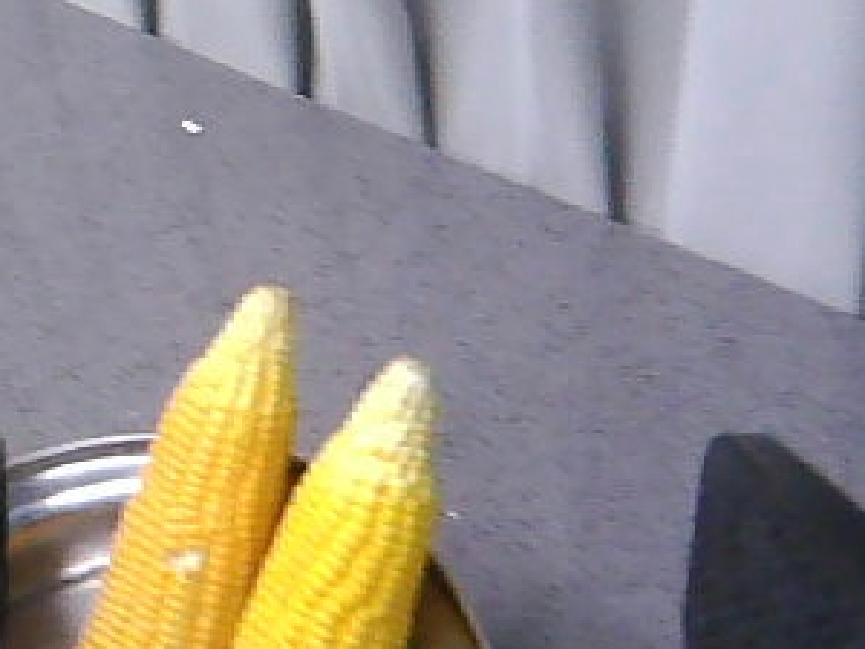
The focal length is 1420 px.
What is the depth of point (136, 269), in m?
0.75
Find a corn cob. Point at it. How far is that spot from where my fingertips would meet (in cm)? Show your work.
Where the fingertips would meet: pixel (359, 536), depth ≈ 12.0 cm
Corn cob: pixel (203, 514), depth ≈ 42.2 cm
Forward = object depth − fingertip depth = 42.2 − 12.0 = 30.2 cm
Right of the fingertips ≈ -4.6 cm
Down from the fingertips ≈ 6.9 cm
Straight-line distance = √(forward² + right² + down²) = √(30.2² + (-4.6)² + 6.9²) = 31.3 cm
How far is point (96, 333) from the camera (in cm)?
71.8
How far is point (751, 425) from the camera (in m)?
0.63
